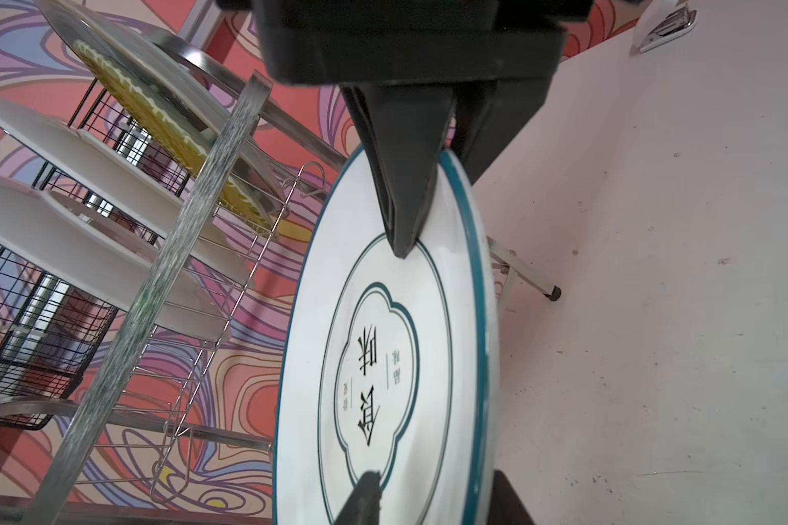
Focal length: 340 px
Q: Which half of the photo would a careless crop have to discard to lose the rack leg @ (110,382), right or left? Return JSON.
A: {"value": "left"}
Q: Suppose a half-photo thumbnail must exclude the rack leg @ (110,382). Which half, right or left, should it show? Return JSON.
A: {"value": "right"}
